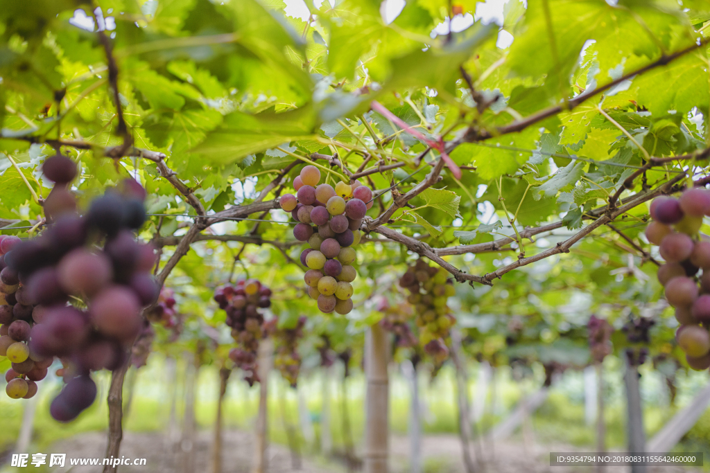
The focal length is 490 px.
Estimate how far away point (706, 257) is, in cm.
44.7
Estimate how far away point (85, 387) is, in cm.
41.4
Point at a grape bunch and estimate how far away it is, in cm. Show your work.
Pixel: (327, 235)
Edge pixels: (317, 168), (337, 313)
Size in the image = sqrt((337 - 317)^2 + (313 - 168)^2) = 146 px
Actual size: about 17.5 cm
Depth = focal length * actual size / size in the image = 490 * 17.5 / 146 = 58.7 cm
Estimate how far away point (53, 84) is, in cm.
43.5
